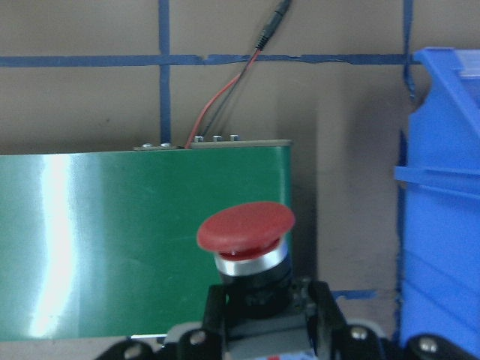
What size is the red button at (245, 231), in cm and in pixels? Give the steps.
Physical size ≈ 4.3 cm
Opposite edges: (198, 243), (294, 219)
Size in pixels = sqrt((294 - 198)^2 + (243 - 219)^2) = 99 px
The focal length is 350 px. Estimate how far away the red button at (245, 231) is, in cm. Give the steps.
Depth = focal length * physical size / size in pixels = 350 * 4.3 / 99 = 15.2 cm
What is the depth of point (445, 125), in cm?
27.2
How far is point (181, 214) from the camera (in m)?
0.277
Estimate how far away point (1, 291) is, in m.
0.276
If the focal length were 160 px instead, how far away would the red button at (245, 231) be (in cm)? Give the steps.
Depth = focal length * physical size / size in pixels = 160 * 4.3 / 99 = 6.9 cm
